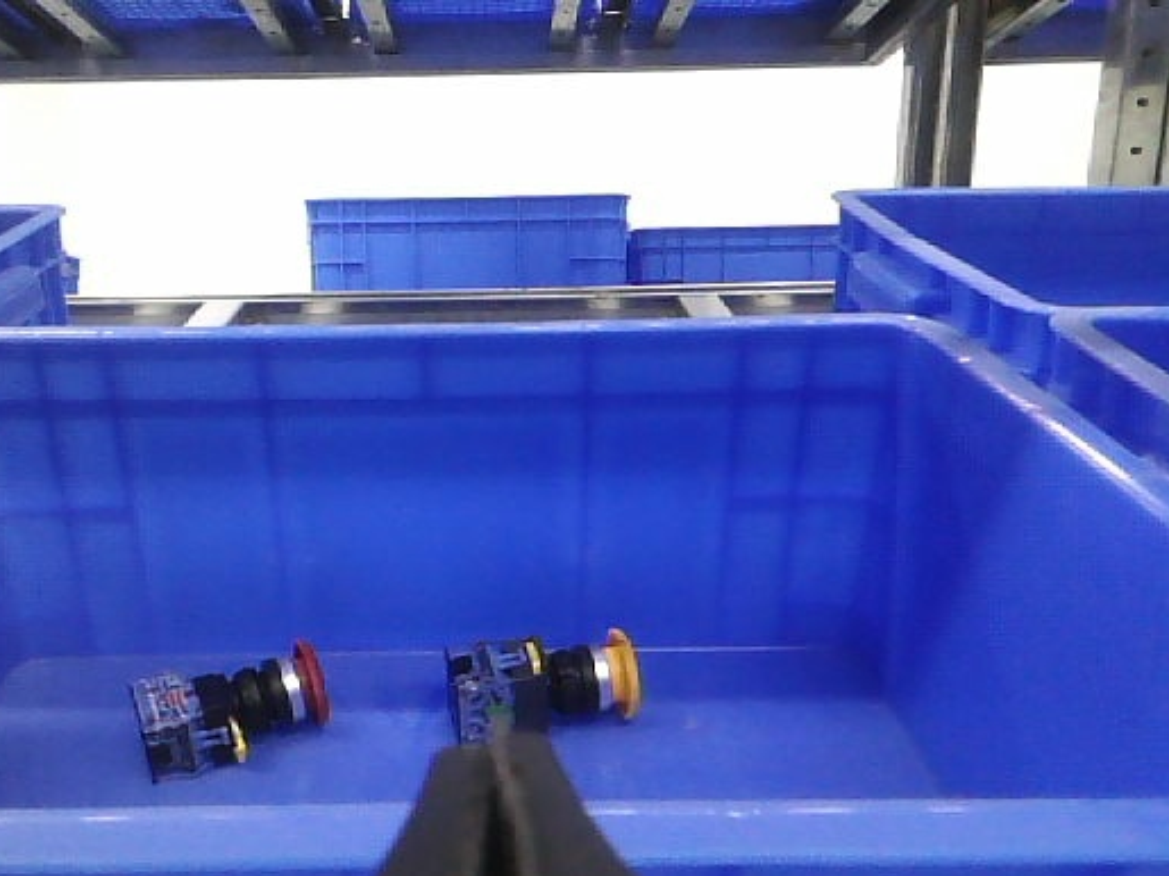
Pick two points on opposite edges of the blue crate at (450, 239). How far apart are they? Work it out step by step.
Physical size ≈ 42.3 cm
Edge pixels: (312, 246), (626, 240)
Size in pixels = √((626 − 312)² + (246 − 240)²) = 314 px
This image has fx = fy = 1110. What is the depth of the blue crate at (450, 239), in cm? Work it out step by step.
Distance from the camera = focal length × physical size ÷ size in pixels = 1110 × 42.3 ÷ 314 = 149.5 cm
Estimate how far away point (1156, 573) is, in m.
0.303
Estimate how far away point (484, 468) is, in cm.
49.4
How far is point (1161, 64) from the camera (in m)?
1.291
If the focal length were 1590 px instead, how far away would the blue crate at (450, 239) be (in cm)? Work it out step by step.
Distance from the camera = focal length × physical size ÷ size in pixels = 1590 × 42.3 ÷ 314 = 214.2 cm
